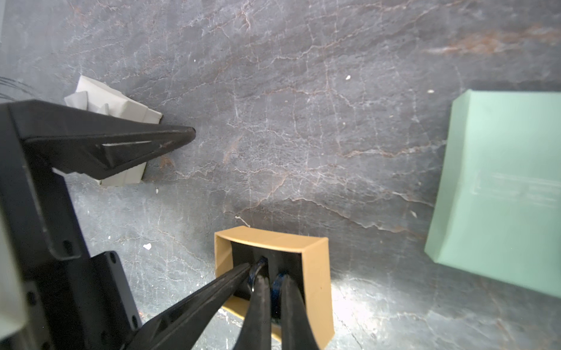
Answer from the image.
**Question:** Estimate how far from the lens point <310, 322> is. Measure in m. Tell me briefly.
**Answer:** The estimated depth of point <310, 322> from the camera is 0.094 m.

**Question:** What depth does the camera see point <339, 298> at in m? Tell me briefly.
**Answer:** Relative to the camera, point <339, 298> sits at a depth of 0.131 m.

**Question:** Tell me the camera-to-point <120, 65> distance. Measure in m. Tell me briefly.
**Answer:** From where the picture was taken, point <120, 65> is about 0.222 m away.

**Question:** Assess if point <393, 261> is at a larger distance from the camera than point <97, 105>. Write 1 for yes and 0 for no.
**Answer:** 0

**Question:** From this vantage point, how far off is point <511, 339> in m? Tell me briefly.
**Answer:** From the lens, point <511, 339> is about 0.102 m away.

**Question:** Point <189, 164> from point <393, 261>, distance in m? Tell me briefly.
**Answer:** A straight line from point <189, 164> to point <393, 261> would be 0.173 m long.

